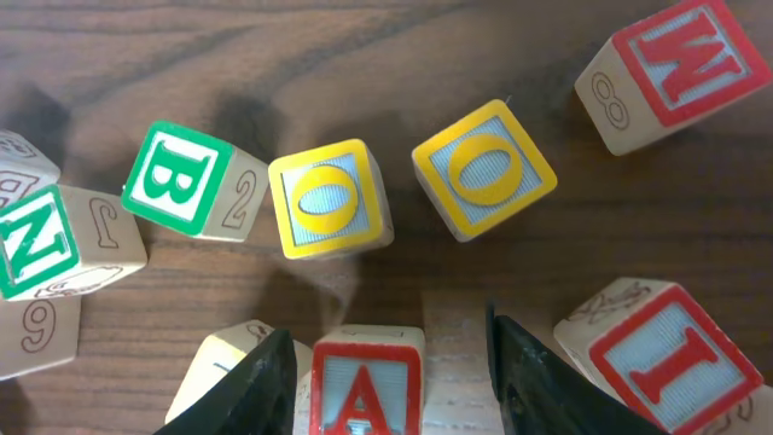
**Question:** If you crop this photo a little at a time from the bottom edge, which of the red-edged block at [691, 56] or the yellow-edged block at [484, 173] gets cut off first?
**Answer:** the yellow-edged block

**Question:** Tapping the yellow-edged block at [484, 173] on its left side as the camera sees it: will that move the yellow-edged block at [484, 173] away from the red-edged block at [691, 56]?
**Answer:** no

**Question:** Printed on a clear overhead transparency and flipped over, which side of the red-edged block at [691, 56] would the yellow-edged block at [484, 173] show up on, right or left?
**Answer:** right

